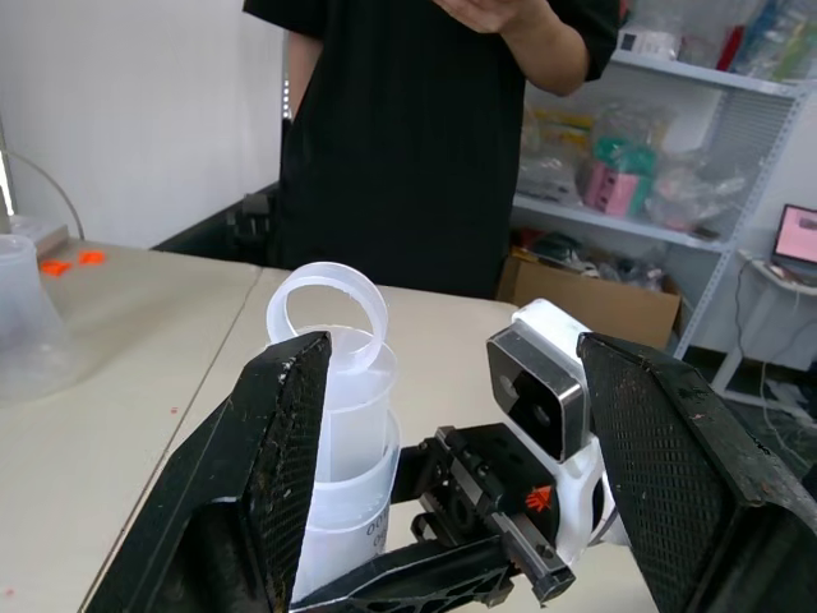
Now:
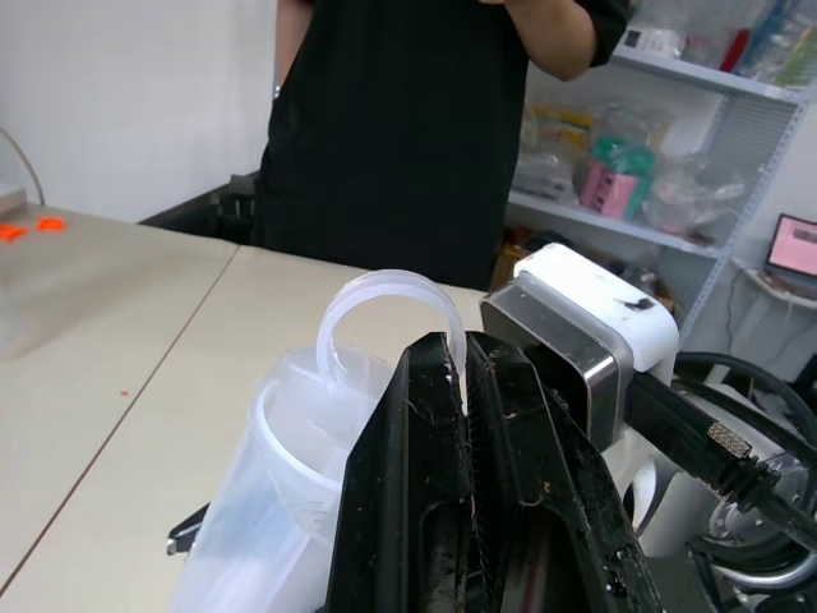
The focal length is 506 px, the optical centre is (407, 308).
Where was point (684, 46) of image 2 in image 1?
[680, 47]
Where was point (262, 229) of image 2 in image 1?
[281, 250]
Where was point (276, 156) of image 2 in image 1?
[292, 182]
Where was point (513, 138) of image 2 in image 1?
[514, 154]
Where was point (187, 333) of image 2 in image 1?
[222, 354]
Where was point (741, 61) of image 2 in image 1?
[736, 59]
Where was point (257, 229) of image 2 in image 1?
[276, 249]
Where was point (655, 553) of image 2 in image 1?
hidden
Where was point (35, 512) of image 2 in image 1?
[111, 518]
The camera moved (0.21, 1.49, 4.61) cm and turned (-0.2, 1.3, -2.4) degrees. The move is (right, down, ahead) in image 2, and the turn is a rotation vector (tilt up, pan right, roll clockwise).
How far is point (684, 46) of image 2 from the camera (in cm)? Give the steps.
Match in image 1: (680, 47)
Lens distortion: small
With the camera's turn undone = (680, 47) rotated by (0.2, -1.3, 2.4) degrees = (676, 59)
Disparity in y = 59 - 46 = 13 px
Pixels from centre = 59 - 308 = -249 px
Depth = (focal length * move down - pixels from centre * move ahead) / disparity = (506 * 1.49 - (-249) * 4.61) / 13 = (753.94 - (-1147.89)) / 13 = 1901.83 / 13 = 146.3 cm
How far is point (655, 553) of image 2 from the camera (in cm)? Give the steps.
Match in image 1: hidden, so can't triangulate
Depth ≈ 20.2 cm
